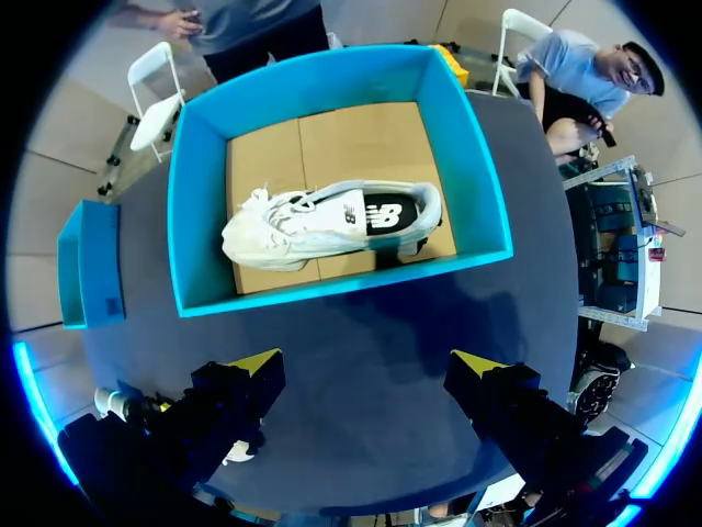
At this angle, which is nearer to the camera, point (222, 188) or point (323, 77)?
point (323, 77)

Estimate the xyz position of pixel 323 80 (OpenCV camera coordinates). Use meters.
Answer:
(-0.063, -0.274, 0.247)

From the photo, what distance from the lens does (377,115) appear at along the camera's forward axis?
0.330 meters

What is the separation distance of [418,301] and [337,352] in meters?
0.149

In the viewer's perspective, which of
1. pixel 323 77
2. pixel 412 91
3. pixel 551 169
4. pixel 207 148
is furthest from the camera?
pixel 551 169

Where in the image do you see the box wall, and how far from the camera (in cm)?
(340,287), 20.0 cm

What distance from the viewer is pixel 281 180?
13.03 inches

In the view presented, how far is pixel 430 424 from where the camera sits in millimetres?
349

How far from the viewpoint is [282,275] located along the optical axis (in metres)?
0.334

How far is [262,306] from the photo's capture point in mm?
338

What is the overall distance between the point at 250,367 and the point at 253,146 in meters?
0.382

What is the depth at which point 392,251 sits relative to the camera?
1.093 ft

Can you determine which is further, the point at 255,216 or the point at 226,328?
the point at 226,328

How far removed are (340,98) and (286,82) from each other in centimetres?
9.8

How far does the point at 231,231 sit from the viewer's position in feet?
0.879

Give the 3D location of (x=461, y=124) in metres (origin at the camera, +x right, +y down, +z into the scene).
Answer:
(0.116, -0.177, 0.224)

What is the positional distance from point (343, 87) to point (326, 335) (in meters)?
0.387

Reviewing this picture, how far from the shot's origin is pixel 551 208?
0.346m
